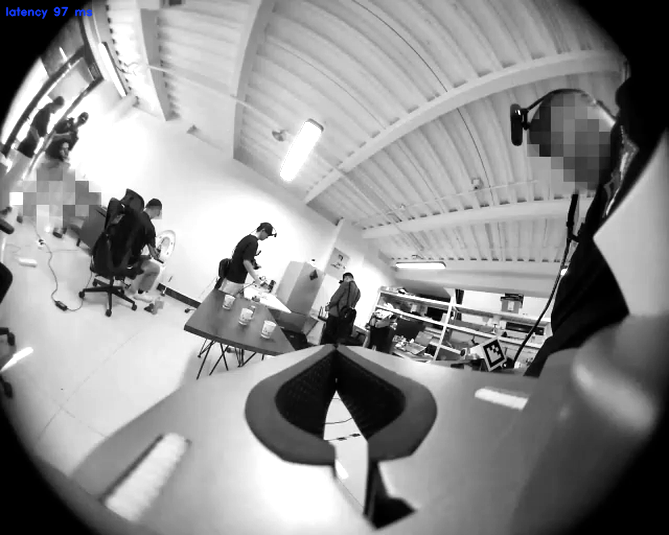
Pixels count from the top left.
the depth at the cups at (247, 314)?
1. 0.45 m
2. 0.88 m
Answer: 2
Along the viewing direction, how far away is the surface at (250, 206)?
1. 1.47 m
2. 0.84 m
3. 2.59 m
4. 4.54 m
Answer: 3
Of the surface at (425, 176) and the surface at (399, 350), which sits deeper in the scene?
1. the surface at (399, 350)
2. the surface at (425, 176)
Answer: 1
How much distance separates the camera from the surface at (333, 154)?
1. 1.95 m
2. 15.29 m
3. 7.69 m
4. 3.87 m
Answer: 1
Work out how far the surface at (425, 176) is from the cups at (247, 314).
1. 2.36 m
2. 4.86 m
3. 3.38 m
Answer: 1
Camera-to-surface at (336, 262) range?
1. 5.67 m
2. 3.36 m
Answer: 2
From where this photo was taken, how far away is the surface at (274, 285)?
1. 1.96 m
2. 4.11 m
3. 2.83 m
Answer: 3
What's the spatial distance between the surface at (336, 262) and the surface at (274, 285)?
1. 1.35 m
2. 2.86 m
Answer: 1
